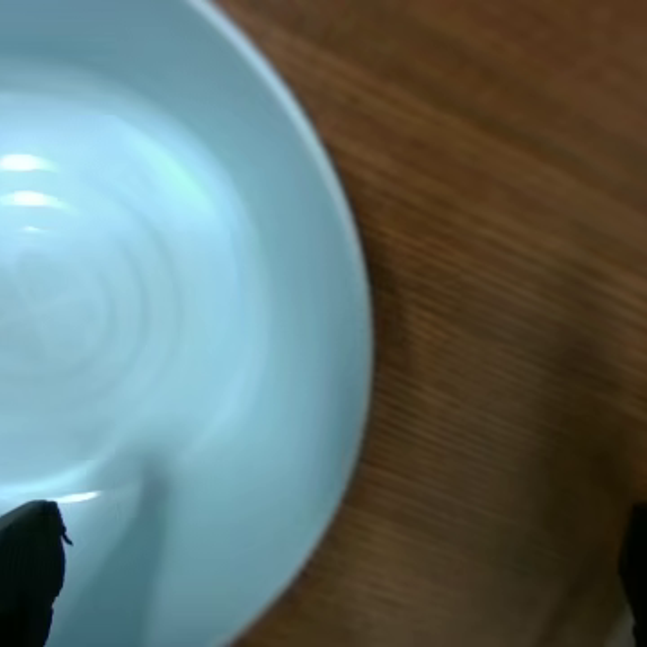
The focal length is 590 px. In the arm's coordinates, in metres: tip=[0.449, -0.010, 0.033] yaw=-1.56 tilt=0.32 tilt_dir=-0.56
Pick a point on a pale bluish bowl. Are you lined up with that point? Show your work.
Pale bluish bowl: at (40, 288)
Going straight down, the gripper lands at: (311, 436)
Offset right in the image ≈ -0.056 m
Offset up in the image ≈ 0.036 m
Image right, in the arm's axes = (cos(yaw), sin(yaw)) = (cos(-1.56), sin(-1.56)) = (0.011, -1.000)
Image up, in the arm's axes = (-sin(yaw), cos(yaw)) = (1.000, 0.011)
Move = offset right · image right + offset up · image up = -0.056 · (0.011, -1.000) + 0.036 · (1.000, 0.011) = (0.035, 0.056) m
Target = tip + move = (0.449, -0.010) + (0.035, 0.056) = (0.484, 0.046) m
Distance to move = √(0.035² + 0.056²) = 0.066 m
Lined up (within 0.02 m)? 0.066 ≥ 0.02, so no
